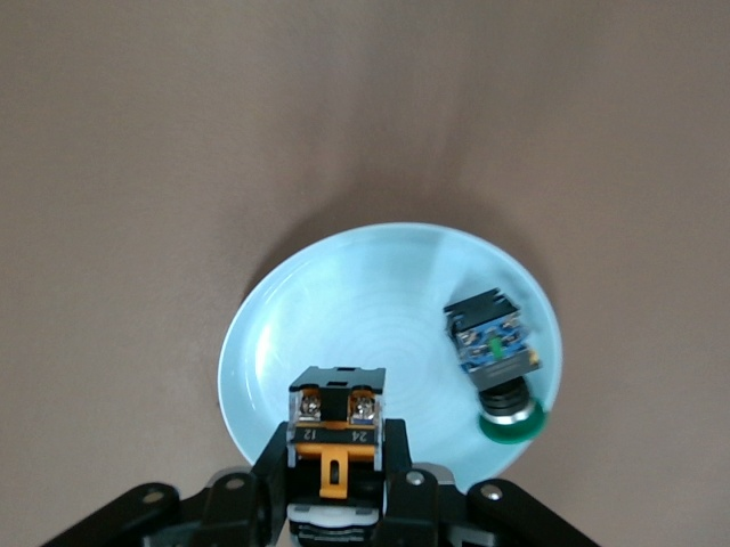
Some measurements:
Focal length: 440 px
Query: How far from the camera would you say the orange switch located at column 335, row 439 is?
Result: Its depth is about 0.128 metres.
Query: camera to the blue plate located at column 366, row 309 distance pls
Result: The camera is 0.238 metres from the blue plate located at column 366, row 309.
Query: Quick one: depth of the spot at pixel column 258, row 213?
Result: 0.217 metres.
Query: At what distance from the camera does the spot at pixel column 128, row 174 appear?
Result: That's 0.205 metres.
